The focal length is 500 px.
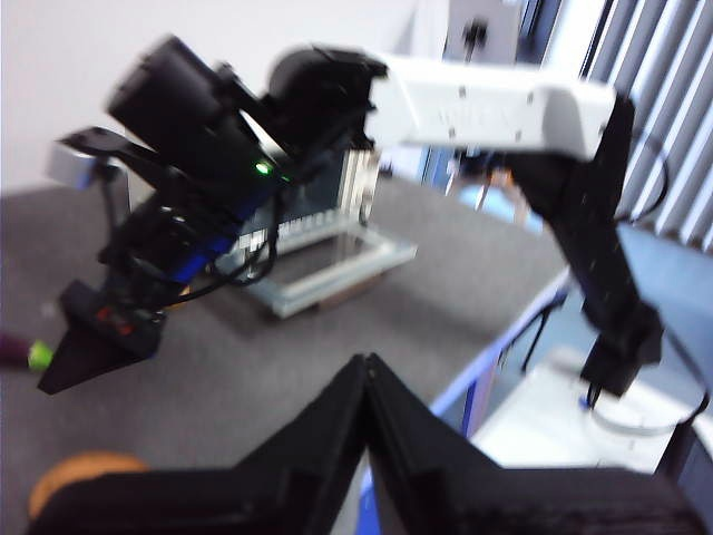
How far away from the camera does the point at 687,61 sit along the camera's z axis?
2732 millimetres

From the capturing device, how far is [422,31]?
1.58 metres

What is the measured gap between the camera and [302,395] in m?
0.58

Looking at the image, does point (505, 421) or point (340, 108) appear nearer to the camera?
point (340, 108)

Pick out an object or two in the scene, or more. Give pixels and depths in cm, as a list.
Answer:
- potato (87, 465): 43.1 cm

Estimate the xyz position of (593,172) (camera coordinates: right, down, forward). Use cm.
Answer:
(20.9, -8.8, 46.6)

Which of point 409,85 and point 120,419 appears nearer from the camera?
point 409,85

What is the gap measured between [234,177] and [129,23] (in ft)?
2.40

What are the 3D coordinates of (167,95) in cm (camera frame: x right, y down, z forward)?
(-11.5, -10.1, 29.7)

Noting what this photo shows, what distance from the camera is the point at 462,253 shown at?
923 millimetres

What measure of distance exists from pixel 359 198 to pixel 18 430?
60.5 cm

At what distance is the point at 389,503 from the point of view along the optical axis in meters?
0.09

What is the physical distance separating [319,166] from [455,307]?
18.20 inches

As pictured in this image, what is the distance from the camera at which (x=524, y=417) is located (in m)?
0.61

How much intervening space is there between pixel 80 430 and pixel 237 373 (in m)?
0.16

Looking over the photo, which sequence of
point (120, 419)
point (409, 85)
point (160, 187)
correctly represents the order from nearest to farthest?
point (160, 187) → point (409, 85) → point (120, 419)

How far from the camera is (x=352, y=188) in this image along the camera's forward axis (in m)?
0.89

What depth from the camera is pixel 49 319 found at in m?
0.61
